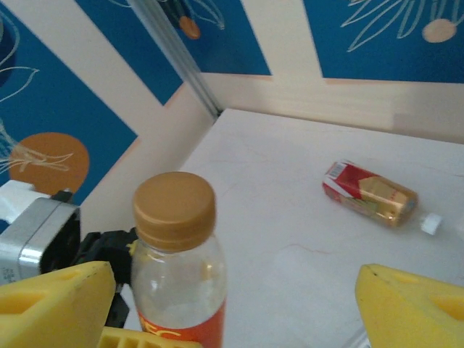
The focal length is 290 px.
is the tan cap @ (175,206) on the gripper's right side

No.

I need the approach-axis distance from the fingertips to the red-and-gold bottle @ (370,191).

32.7 centimetres.

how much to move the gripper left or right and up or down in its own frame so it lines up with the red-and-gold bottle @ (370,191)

Right 21.9 centimetres, down 15.8 centimetres.

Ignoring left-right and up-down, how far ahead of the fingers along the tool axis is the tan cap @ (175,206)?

4.1 centimetres.

